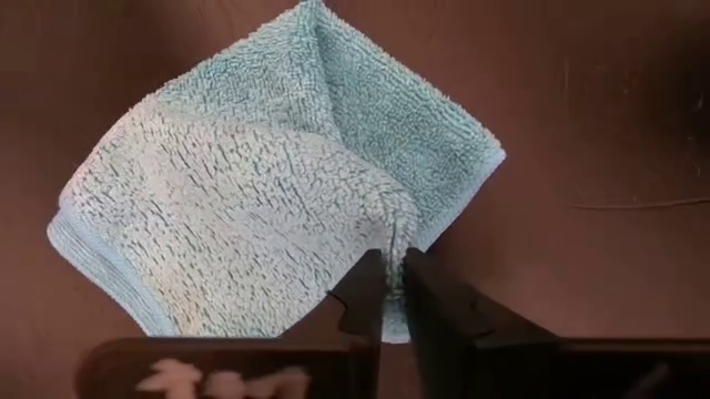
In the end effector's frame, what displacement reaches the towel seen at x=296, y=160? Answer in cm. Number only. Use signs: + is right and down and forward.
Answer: [-3.5, -2.0, 4.6]
